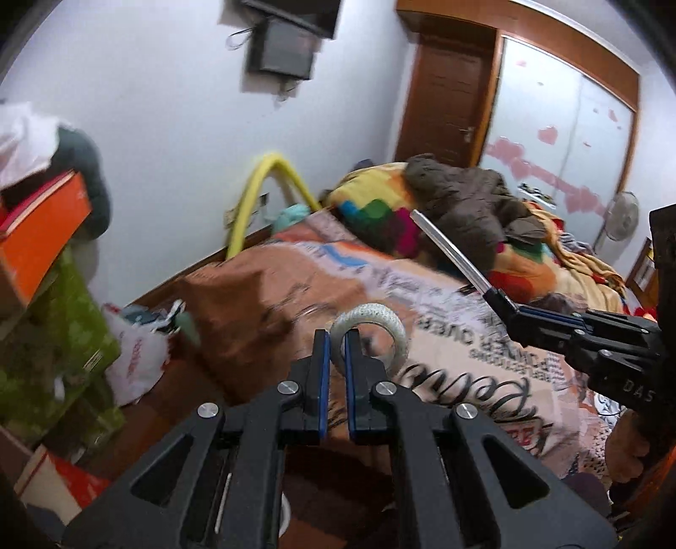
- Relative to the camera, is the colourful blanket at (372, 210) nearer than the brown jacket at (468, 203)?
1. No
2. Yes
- 1.
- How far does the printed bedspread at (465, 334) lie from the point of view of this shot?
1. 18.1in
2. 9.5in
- 1.
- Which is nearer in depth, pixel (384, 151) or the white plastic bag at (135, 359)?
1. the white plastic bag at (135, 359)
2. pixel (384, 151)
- 1.
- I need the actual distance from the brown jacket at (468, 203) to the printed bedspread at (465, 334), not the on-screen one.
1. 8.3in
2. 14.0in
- 2.
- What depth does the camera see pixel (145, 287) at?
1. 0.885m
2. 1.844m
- 1.
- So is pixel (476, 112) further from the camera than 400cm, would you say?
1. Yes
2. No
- 2.
